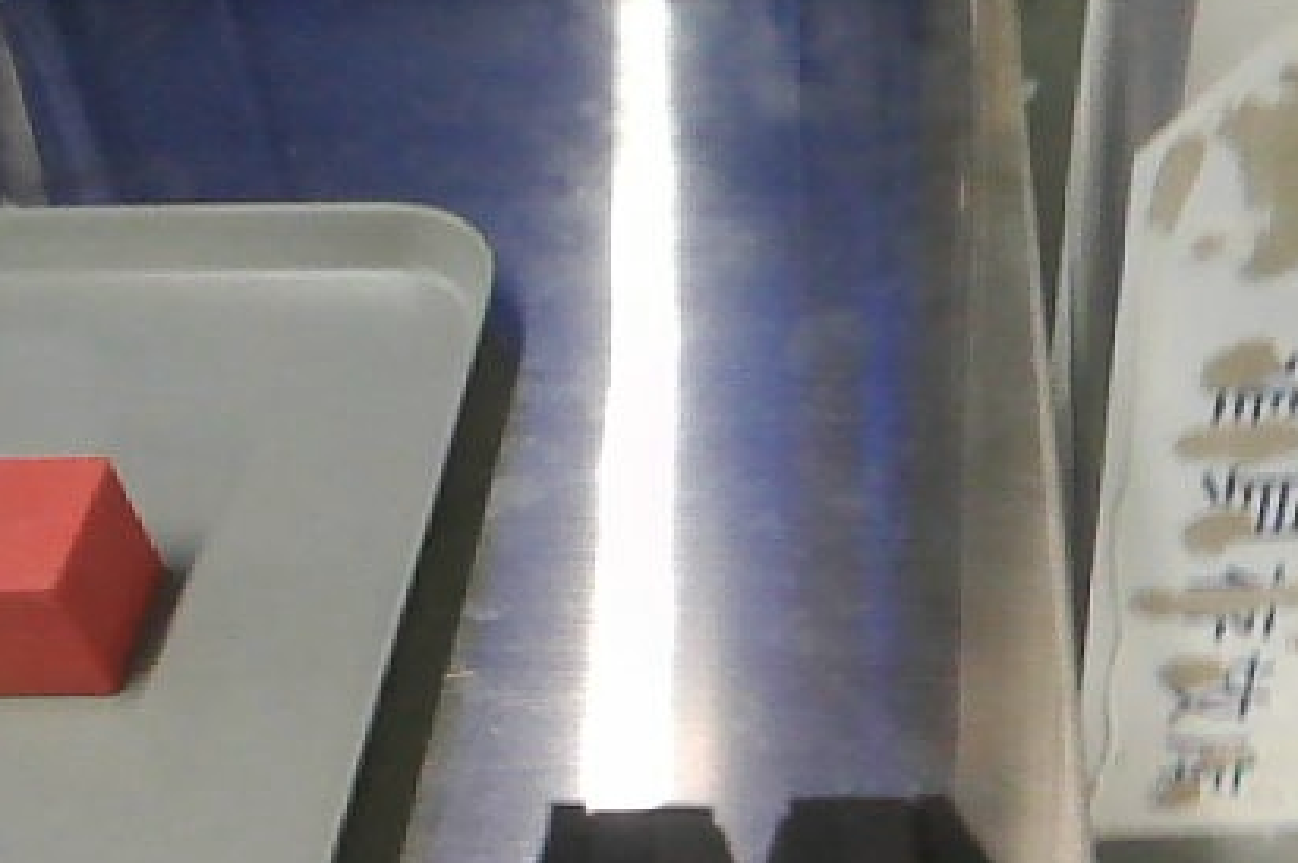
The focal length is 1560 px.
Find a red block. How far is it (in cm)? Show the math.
Location: (26, 571)
Opposite edges: (20, 458), (20, 694)
Span in pixels = 694 - 458 = 236 px
Physical span ≈ 4.7 cm
Distance = focal length · physical span / span in pixels = 1560 · 4.7 / 236 = 31.1 cm
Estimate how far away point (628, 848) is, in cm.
10.5
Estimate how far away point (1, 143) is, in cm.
47.4
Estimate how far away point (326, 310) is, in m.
0.399
